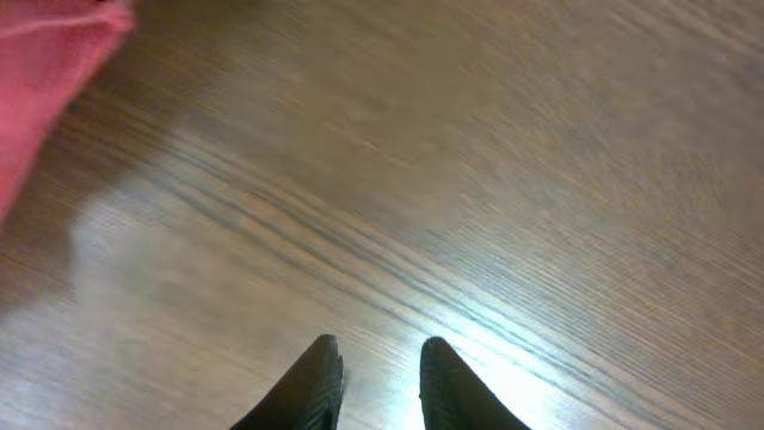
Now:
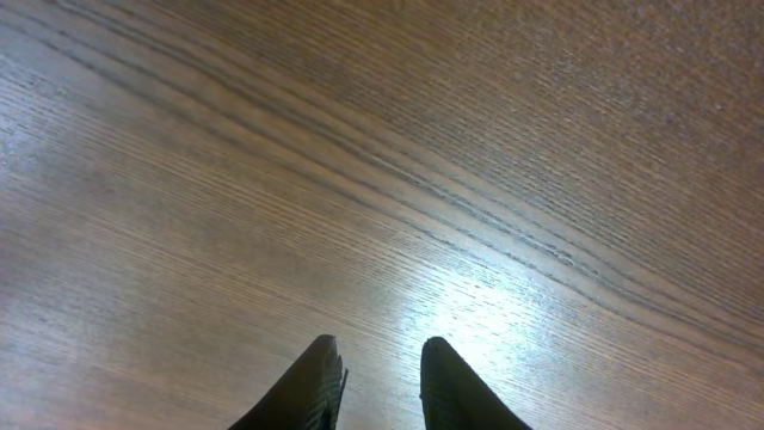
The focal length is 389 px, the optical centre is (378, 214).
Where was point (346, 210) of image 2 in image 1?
[390, 328]
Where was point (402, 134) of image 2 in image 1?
[445, 266]
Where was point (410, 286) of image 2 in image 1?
hidden
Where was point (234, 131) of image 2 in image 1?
[299, 256]
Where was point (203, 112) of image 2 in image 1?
[274, 239]
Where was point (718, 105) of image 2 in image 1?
[709, 255]
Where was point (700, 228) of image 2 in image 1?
[704, 357]
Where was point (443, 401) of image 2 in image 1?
on the gripper
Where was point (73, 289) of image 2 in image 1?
[119, 388]
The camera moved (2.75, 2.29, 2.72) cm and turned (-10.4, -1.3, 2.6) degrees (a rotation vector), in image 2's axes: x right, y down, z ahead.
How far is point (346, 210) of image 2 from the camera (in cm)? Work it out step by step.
Match in image 1: (390, 328)
Lens distortion: small
Corrected for the turn = (390, 328) rotated by (10.4, 1.3, -2.6) degrees = (402, 254)
Parallax in x = 402 − 346 = 56 px
Pixels from centre = 402 − 378 = 24 px
Depth = (focal length × move right − pixels from centre × move ahead) ÷ parallax = (389 × 2.75 − 24 × 2.72) ÷ 56 = (1069.75 − 65.28) ÷ 56 = 1004.47 ÷ 56 = 17.9 cm
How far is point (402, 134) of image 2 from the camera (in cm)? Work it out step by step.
Match in image 1: (445, 266)
Lens distortion: small
Corrected for the turn = (445, 266) rotated by (10.4, 1.3, -2.6) degrees = (454, 192)
Parallax in y = 192 − 134 = 58 px
Pixels from centre = 192 − 214 = -22 px
Depth = (focal length × move down − pixels from centre × move ahead) ÷ parallax = (389 × 2.29 − (-22) × 2.72) ÷ 58 = (890.81 − (-59.84)) ÷ 58 = 950.65 ÷ 58 = 16.4 cm
